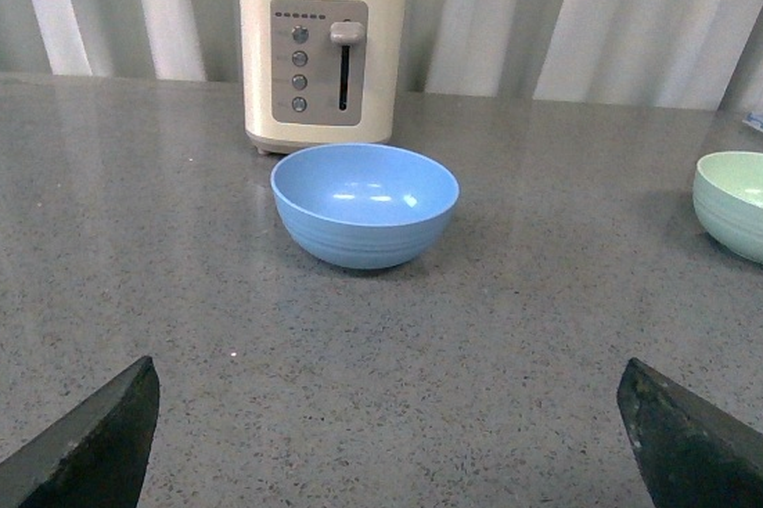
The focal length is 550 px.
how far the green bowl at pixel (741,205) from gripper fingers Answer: About 406 mm
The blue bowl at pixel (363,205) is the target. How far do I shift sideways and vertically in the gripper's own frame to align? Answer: Right by 17 mm, down by 115 mm
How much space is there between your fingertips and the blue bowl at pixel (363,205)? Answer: About 352 mm
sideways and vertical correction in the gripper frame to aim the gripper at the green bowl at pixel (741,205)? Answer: Right by 282 mm, down by 90 mm
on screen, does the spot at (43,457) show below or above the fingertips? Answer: Below
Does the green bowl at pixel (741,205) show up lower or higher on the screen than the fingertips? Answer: Higher
